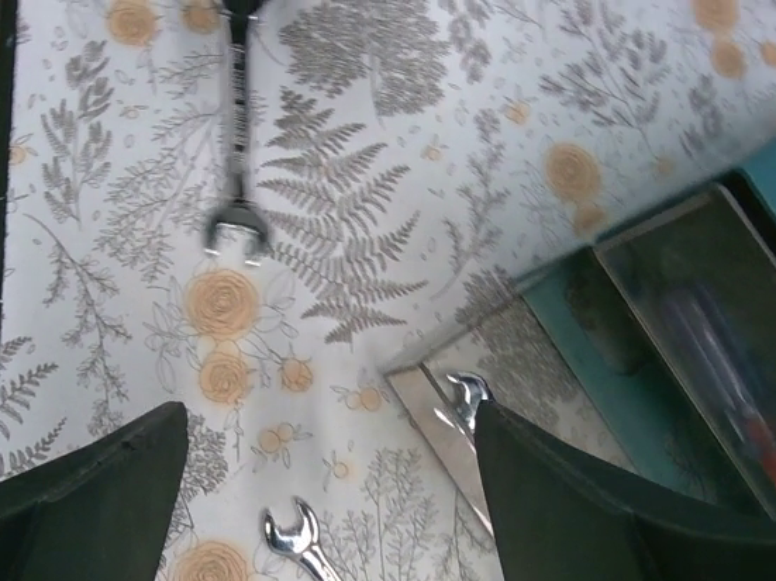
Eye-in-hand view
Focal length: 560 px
Prompt: Should the jaws be shifted right to match up with the silver open-ended wrench at (296,542)?
Response: no

Prompt: Teleop check — nudging the hand 50 millimetres forward, would it still be short of the silver open-ended wrench at (296,542)?
Response: no

